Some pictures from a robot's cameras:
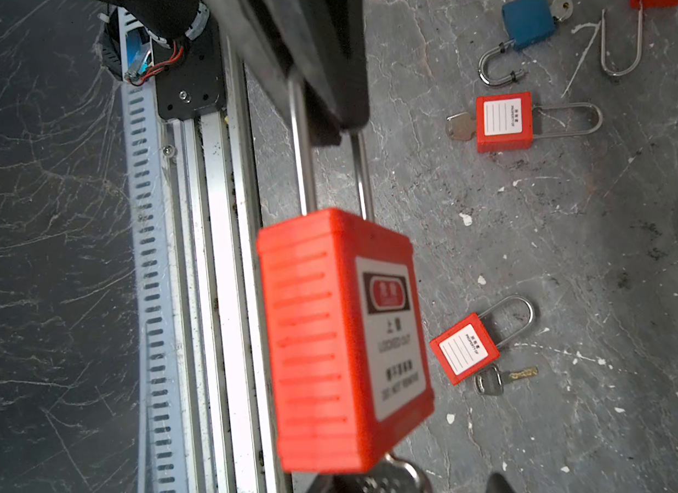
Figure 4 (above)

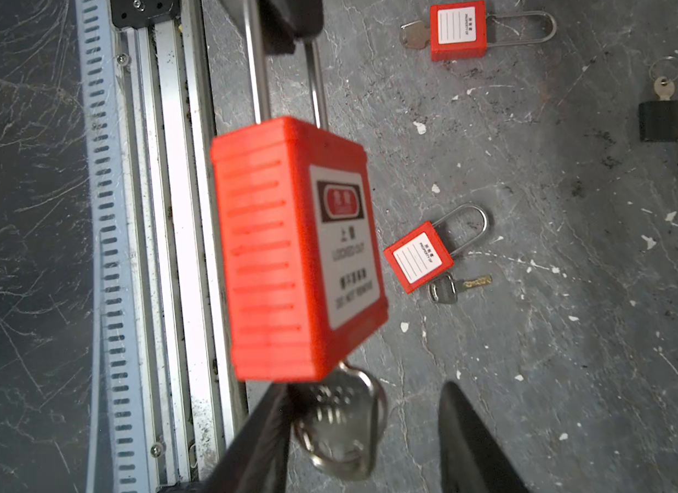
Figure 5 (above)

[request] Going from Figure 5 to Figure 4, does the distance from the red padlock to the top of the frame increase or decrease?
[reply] increase
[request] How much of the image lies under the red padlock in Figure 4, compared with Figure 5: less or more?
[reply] less
